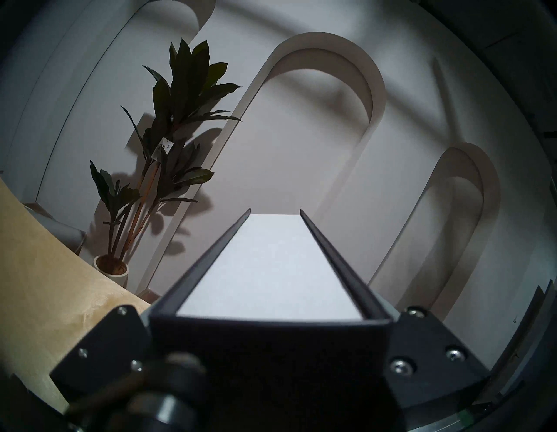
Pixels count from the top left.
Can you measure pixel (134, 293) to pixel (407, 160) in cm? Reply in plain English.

Taking depth into account, pixel (134, 293) and pixel (407, 160) are 201 cm apart.

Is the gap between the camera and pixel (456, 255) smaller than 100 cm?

No.

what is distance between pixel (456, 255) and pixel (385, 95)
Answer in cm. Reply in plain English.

The actual distance between pixel (456, 255) and pixel (385, 95) is close to 142 cm.

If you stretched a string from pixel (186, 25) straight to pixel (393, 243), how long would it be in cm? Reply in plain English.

Between pixel (186, 25) and pixel (393, 243), the distance is 226 cm.

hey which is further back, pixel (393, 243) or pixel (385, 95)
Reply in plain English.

Between pixel (393, 243) and pixel (385, 95), the object deeper in the scene is pixel (393, 243).

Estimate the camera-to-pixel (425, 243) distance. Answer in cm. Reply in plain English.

The camera is separated from pixel (425, 243) by 155 cm.

